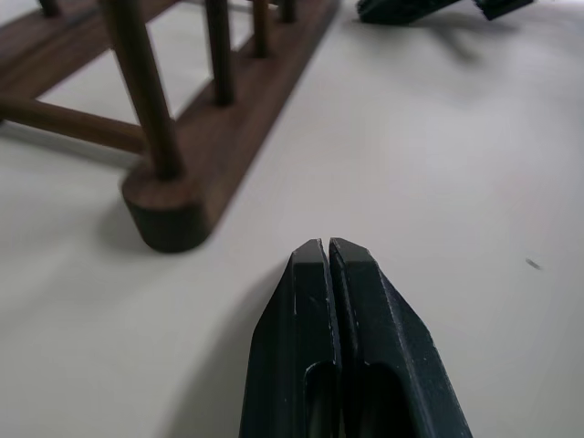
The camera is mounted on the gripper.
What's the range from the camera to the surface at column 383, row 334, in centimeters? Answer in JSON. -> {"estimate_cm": 6.2}
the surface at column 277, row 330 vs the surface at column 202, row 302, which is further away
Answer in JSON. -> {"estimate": "surface at column 202, row 302"}
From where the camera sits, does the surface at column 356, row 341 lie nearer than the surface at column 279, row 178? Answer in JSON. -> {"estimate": true}
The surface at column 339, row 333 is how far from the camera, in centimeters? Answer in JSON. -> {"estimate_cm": 6.7}
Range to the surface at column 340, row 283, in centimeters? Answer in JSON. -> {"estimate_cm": 7.4}
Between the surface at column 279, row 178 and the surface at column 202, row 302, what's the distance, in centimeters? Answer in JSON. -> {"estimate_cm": 5.6}
